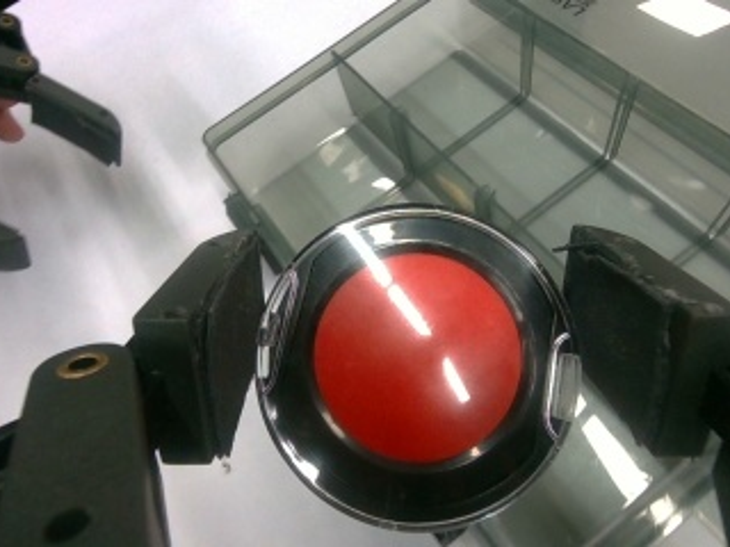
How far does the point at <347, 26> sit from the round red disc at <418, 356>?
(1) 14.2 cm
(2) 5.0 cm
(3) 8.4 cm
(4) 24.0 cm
(4)

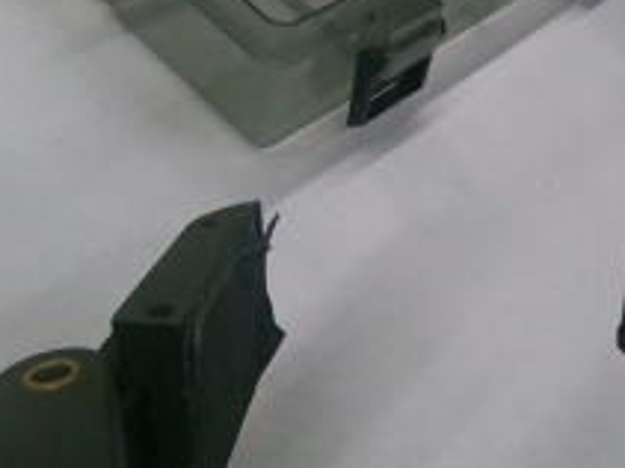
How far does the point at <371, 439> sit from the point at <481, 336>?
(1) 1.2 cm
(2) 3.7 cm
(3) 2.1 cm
(2)

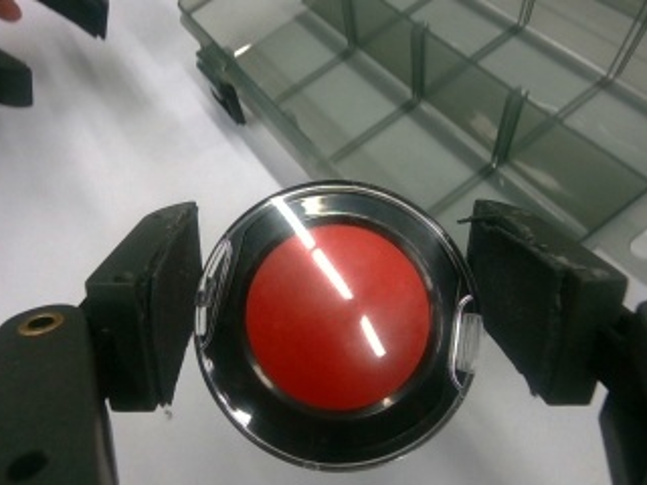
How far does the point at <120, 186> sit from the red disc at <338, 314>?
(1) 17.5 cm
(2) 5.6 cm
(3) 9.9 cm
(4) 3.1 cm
(1)

